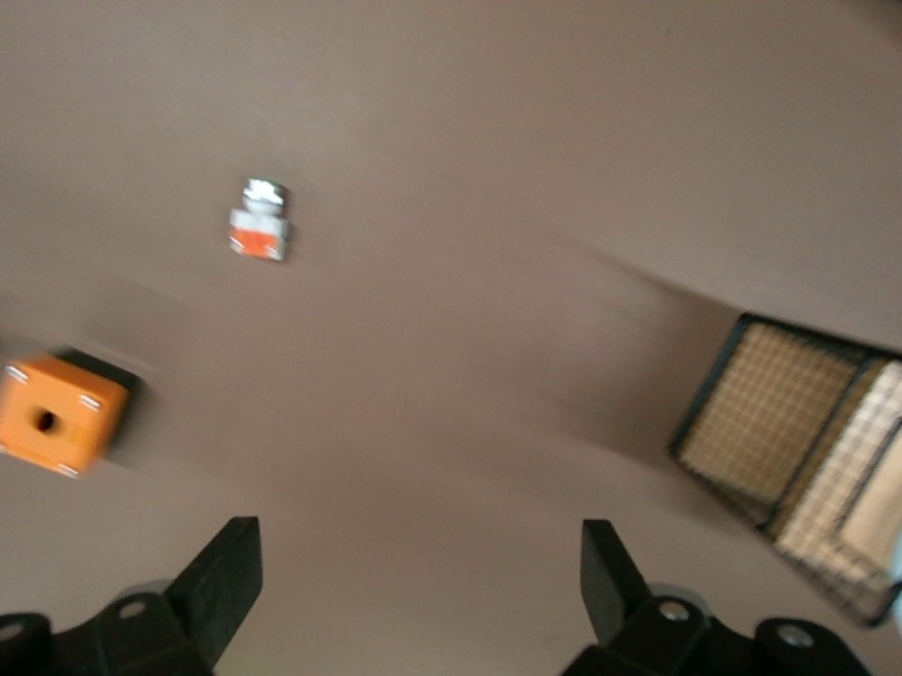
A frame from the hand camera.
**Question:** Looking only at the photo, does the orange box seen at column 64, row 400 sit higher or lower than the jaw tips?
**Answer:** higher

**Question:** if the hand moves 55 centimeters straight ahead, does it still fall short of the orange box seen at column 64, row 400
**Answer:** no

